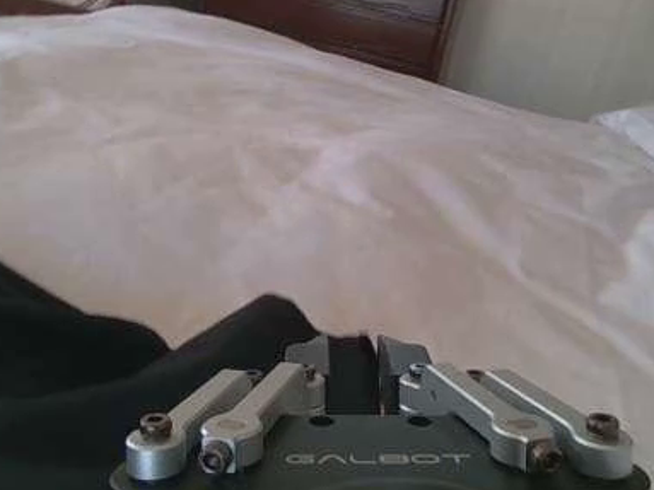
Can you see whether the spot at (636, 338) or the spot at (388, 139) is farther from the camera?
The spot at (388, 139)
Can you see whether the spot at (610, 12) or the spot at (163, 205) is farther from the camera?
The spot at (610, 12)
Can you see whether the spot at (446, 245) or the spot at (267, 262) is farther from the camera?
The spot at (446, 245)
